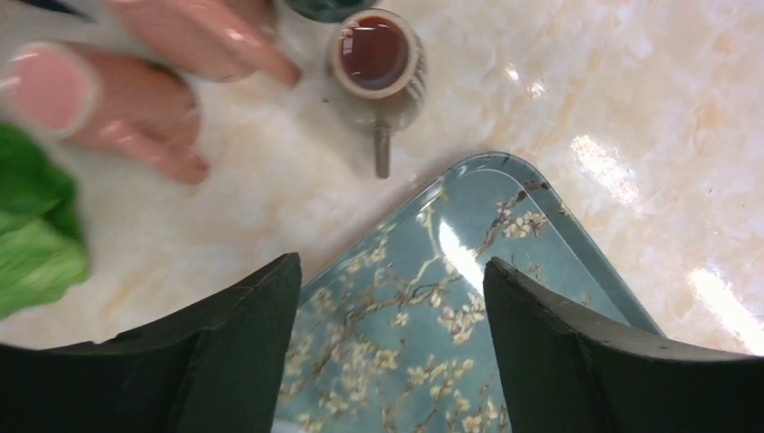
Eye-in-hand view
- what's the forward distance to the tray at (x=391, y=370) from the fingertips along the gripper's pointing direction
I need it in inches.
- 0.7 inches
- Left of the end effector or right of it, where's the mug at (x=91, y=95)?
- Left
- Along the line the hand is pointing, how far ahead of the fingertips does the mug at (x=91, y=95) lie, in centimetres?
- 8.4 centimetres
